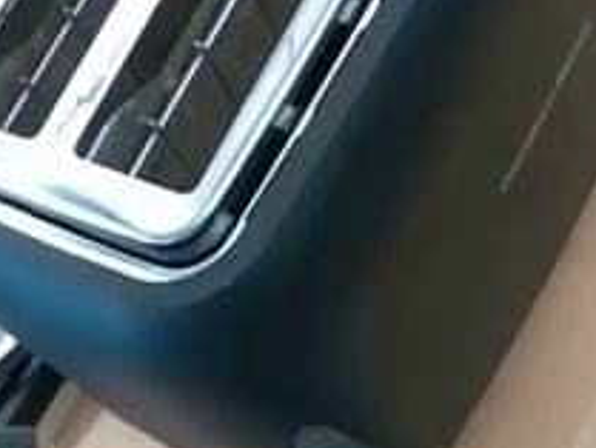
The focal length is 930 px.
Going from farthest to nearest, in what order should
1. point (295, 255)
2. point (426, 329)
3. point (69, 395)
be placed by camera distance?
point (69, 395), point (426, 329), point (295, 255)

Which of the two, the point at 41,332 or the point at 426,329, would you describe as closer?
the point at 41,332

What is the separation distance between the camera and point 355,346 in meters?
0.225

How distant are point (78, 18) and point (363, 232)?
0.105 metres

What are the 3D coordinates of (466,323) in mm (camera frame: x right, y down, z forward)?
(46, 29, 280)

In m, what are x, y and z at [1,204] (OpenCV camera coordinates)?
(-0.070, -0.005, 0.213)

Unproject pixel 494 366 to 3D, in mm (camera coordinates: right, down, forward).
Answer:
(63, 48, 323)

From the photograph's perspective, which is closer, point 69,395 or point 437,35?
point 437,35

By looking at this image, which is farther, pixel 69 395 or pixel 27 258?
pixel 69 395

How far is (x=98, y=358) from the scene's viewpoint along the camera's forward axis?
21.3cm

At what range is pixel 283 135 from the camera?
20.0cm

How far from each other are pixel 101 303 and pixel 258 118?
0.168 ft

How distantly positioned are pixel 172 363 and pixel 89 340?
21 mm

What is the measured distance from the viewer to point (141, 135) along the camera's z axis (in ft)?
0.711

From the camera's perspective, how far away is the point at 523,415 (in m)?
0.335

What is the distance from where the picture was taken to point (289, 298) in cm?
19.8

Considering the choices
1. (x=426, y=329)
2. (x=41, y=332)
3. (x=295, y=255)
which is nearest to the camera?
(x=295, y=255)

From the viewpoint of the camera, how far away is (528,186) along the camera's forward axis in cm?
28.6

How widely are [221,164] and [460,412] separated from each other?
0.502 feet

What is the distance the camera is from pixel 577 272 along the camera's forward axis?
354mm

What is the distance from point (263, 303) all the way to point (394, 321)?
5.2cm

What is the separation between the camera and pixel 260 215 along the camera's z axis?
19.2 cm
